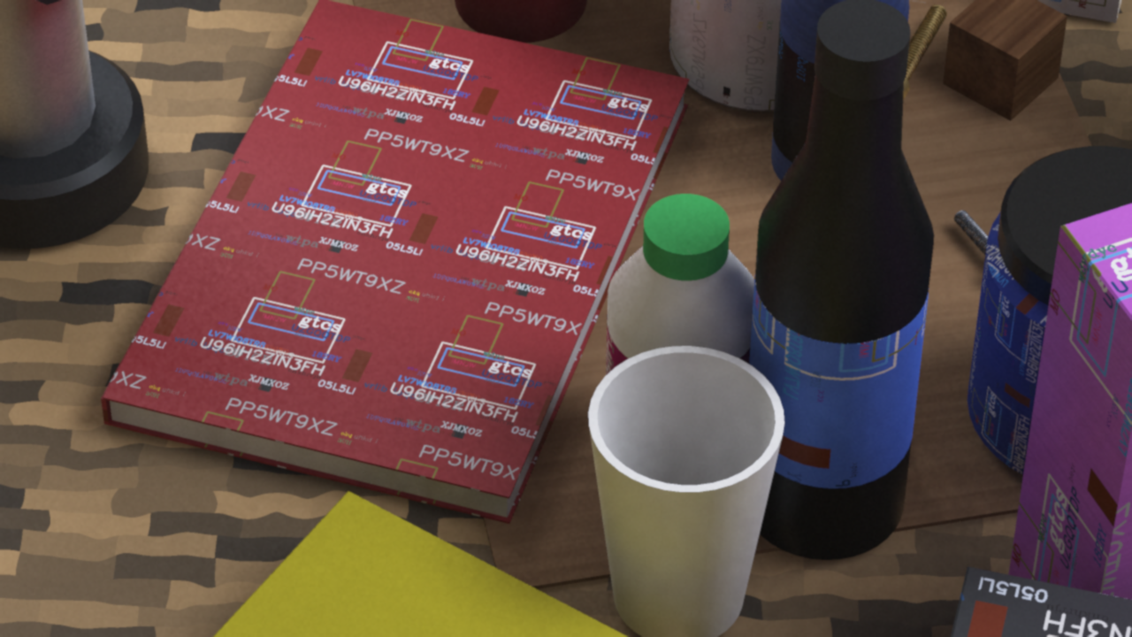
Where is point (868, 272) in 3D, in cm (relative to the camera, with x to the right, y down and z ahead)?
(10.1, -1.5, 119.6)

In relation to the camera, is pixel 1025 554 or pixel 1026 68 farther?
pixel 1026 68

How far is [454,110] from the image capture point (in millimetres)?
1439

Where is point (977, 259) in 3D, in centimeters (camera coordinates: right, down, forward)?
(16.1, -2.3, 140.4)

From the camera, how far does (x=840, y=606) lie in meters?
1.287

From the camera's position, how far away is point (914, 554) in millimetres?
1304

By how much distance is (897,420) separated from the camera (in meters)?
1.258

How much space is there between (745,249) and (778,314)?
189 mm

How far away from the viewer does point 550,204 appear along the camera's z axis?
140.2 cm

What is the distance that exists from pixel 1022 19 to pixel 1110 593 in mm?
321

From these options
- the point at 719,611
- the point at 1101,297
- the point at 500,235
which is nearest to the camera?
the point at 1101,297

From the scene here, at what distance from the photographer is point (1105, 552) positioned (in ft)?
3.925

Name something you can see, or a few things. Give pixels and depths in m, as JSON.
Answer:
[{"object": "cup", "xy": [683, 529], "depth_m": 1.214}, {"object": "book", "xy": [402, 260], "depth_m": 1.381}]

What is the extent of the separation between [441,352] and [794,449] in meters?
0.158

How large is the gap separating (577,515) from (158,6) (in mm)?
331

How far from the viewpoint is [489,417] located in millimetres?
1326

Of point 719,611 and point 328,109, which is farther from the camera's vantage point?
point 328,109

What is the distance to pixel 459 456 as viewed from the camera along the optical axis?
1312 millimetres
